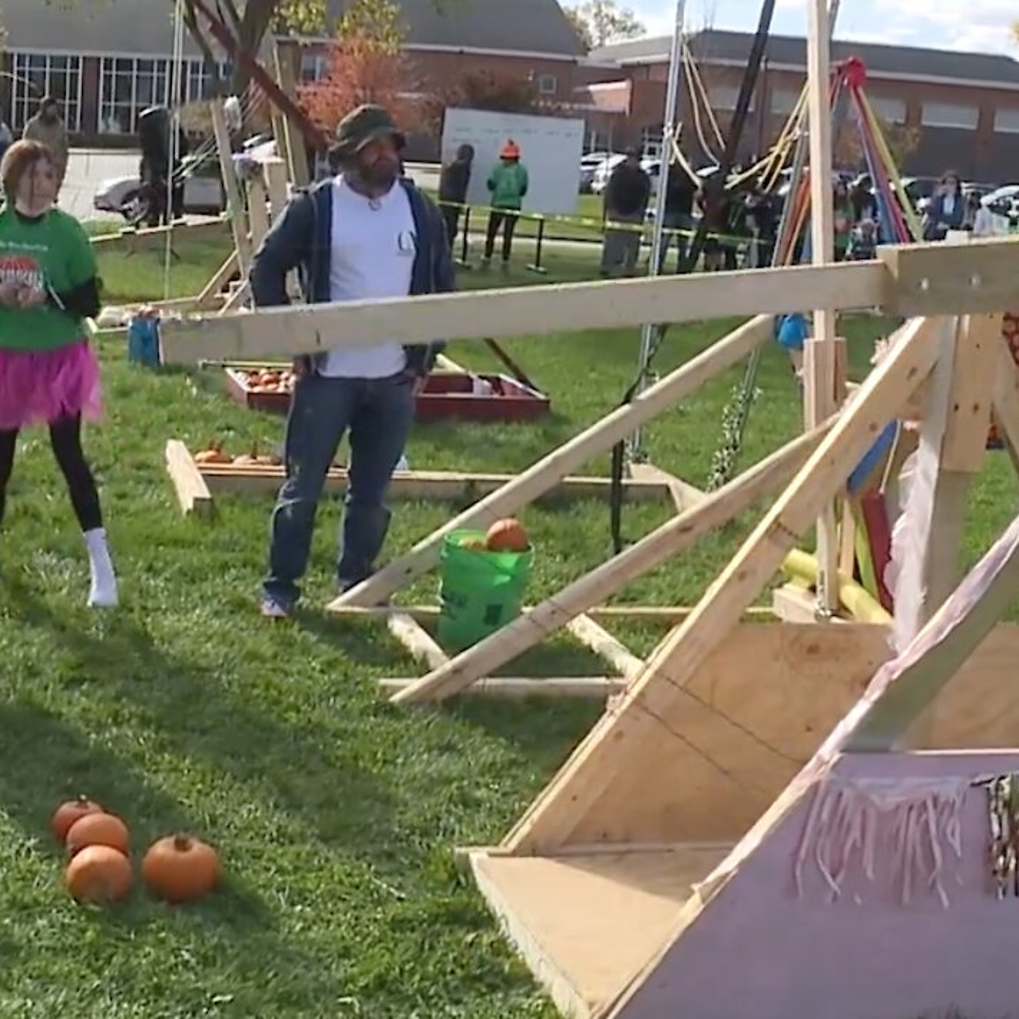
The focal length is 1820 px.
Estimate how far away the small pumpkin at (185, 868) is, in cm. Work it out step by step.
Edge pixels: (139, 868), (221, 868)
True size ≈ 19.9 cm
Size in pixels = 221 - 139 = 82 px
Distance from the camera = focal length · true size / size in pixels = 1820 · 19.9 / 82 = 441.7 cm
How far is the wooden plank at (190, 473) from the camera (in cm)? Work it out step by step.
Edge pixels: (173, 439), (200, 515)
True size ≈ 39.2 cm
Size in pixels = √((200 - 173)² + (515 - 439)²) = 81 px
Distance from the camera = focal length · true size / size in pixels = 1820 · 39.2 / 81 = 880.8 cm
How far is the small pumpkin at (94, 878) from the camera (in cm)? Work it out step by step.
Edge pixels: (64, 876), (134, 875)
True size ≈ 16.8 cm
Size in pixels = √((134 - 64)² + (876 - 875)²) = 70 px
Distance from the camera = focal length · true size / size in pixels = 1820 · 16.8 / 70 = 436.8 cm
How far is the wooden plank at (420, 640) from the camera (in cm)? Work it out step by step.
Edge pixels: (389, 613), (439, 666)
True size ≈ 26.7 cm
Size in pixels = √((439 - 389)² + (666 - 613)²) = 73 px
Distance from the camera = focal length · true size / size in pixels = 1820 · 26.7 / 73 = 665.7 cm
